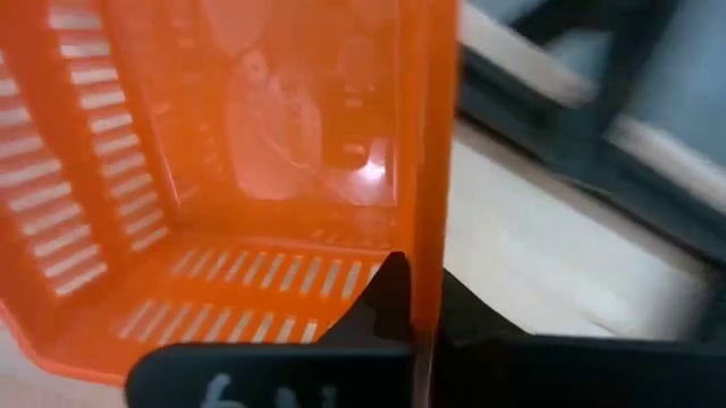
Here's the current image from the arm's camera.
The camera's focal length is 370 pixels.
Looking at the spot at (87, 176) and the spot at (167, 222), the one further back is the spot at (167, 222).
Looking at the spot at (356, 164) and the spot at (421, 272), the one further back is the spot at (356, 164).
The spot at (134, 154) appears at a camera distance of 17 centimeters.
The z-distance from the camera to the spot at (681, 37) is 16 centimeters.
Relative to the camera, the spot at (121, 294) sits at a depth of 16 centimeters.
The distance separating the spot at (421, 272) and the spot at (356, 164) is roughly 11 centimeters.
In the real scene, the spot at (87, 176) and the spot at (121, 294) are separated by 5 centimeters, point to point.
